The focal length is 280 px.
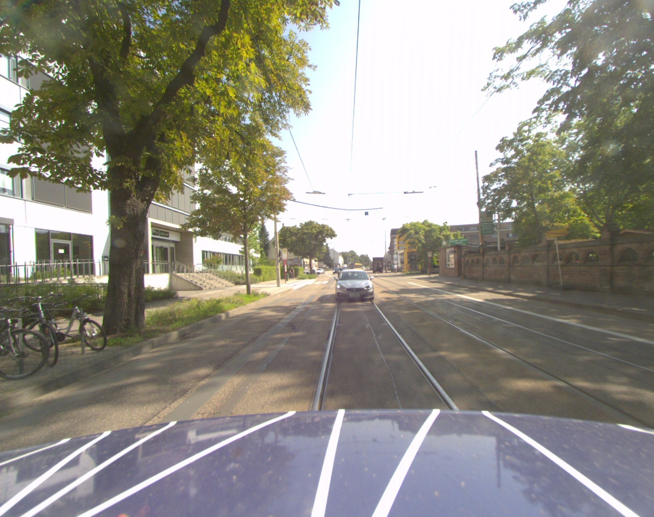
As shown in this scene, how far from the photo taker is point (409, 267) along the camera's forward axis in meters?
52.5

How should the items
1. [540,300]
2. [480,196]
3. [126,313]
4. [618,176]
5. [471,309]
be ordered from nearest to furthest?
1. [126,313]
2. [471,309]
3. [540,300]
4. [618,176]
5. [480,196]

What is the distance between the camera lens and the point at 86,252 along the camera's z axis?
71.6 ft

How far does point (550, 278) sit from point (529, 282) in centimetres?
171

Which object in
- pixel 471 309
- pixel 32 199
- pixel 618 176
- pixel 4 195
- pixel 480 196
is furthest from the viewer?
pixel 480 196

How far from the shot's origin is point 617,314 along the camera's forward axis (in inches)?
311

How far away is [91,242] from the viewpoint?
65.9 ft

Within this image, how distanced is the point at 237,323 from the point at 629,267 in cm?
1450

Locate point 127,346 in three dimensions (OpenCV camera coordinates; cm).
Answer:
(-434, 192, 632)

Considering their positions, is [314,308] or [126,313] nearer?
[126,313]

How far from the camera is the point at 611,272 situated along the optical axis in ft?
34.8

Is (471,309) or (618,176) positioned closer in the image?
(471,309)

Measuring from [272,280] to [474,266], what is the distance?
2320 cm

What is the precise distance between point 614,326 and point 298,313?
9391 mm

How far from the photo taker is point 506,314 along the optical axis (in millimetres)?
8766

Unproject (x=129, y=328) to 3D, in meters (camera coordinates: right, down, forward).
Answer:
(-4.56, 1.64, 6.71)

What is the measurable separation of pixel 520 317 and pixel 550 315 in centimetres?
99

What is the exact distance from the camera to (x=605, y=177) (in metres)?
12.5

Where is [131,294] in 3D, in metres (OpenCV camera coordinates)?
(-4.57, 0.86, 6.84)

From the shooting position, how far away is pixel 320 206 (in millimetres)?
23988

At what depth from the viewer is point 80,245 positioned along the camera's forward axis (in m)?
21.8

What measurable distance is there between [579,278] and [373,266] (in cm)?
5453

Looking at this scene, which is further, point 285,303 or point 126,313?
point 285,303
